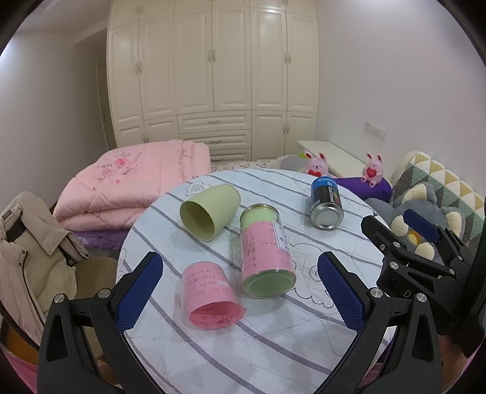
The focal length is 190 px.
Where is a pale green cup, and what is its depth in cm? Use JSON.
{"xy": [208, 211], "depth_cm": 28.3}
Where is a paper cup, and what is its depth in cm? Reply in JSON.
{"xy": [205, 290], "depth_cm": 17.6}
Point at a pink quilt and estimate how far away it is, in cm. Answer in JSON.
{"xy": [112, 192], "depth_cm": 75.1}
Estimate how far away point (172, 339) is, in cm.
16.5
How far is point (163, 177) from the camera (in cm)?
92.5
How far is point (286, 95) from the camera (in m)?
1.78
